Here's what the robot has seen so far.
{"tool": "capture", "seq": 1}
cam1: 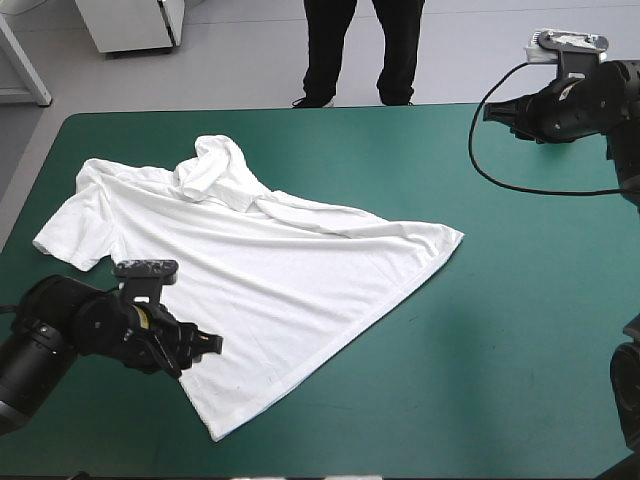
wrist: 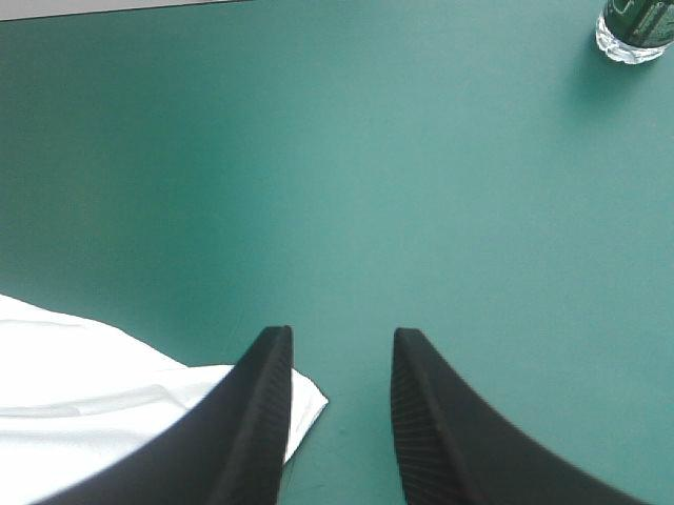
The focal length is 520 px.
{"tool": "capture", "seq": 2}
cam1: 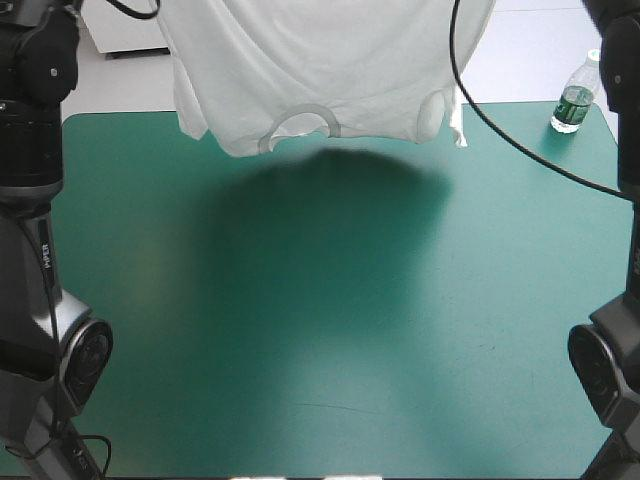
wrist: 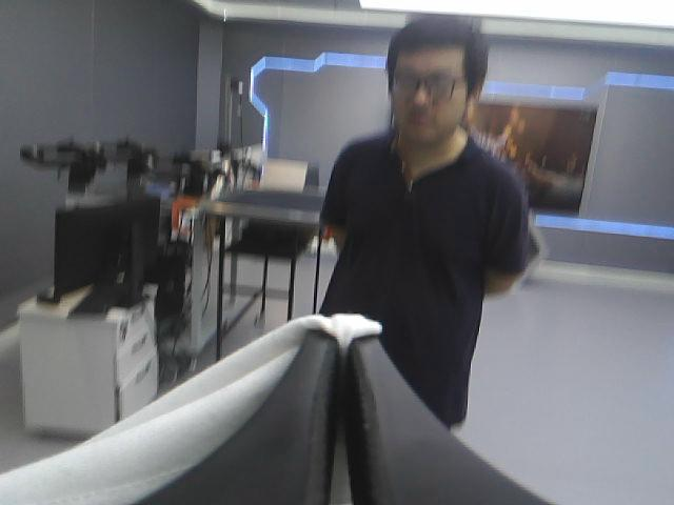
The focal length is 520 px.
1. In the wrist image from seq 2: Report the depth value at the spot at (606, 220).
508 cm.
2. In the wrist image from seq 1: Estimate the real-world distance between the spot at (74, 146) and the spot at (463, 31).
My estimate is 36 cm.
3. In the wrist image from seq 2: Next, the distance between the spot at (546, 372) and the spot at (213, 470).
They're about 332 cm apart.
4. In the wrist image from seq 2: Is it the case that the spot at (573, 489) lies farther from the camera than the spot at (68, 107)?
No
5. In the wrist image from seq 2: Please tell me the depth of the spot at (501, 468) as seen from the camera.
Around 213 cm.
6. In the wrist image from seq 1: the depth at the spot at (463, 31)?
Maybe 47 cm.
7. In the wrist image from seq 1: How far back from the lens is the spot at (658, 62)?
It's 43 cm away.
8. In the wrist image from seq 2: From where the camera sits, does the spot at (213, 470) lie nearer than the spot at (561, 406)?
Yes
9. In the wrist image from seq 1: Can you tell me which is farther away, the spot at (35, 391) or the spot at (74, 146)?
The spot at (74, 146) is the more distant one.
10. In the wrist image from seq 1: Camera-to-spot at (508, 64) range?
45 cm, roughly.
